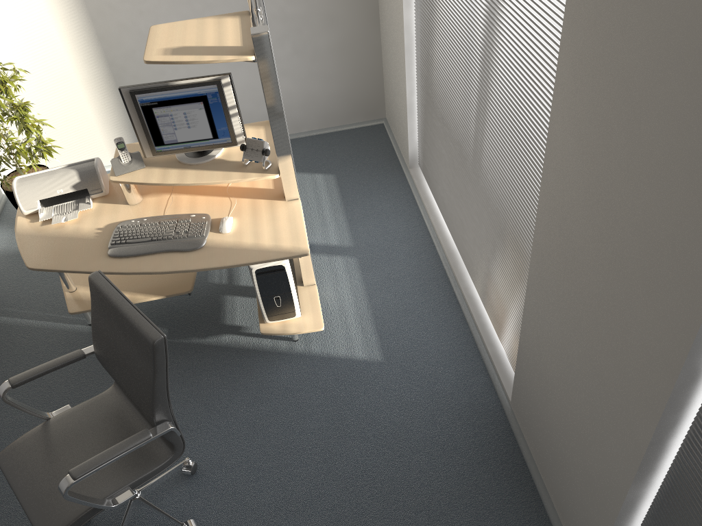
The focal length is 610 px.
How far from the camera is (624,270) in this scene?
155 centimetres

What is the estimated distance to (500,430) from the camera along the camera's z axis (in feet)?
9.08

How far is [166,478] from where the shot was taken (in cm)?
267

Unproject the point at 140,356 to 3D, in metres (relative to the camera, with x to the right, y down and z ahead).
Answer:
(-0.72, 0.32, 2.07)

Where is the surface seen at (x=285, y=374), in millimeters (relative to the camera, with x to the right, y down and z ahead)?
(-336, 572, 3123)

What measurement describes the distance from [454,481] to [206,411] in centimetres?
124

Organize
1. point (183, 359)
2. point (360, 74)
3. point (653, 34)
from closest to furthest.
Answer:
point (653, 34) → point (183, 359) → point (360, 74)

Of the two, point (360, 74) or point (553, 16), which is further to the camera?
point (360, 74)

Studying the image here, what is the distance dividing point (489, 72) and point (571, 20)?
887 millimetres

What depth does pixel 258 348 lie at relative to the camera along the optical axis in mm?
3268

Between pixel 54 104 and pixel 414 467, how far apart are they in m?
3.60

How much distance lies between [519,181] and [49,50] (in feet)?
11.2

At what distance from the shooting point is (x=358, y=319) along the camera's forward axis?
11.0ft

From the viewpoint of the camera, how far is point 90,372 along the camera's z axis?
3.26m

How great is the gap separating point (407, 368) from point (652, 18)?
213 cm

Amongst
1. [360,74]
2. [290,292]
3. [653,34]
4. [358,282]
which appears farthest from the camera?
[360,74]

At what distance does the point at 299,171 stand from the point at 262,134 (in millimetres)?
1320

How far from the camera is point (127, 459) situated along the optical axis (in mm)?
2260

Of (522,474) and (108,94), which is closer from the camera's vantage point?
(522,474)

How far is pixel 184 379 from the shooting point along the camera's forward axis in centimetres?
316

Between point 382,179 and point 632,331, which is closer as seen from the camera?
point 632,331

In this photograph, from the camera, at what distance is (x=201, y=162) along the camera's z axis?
3.02 meters

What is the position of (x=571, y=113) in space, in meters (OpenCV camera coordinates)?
(0.61, -0.41, 1.68)
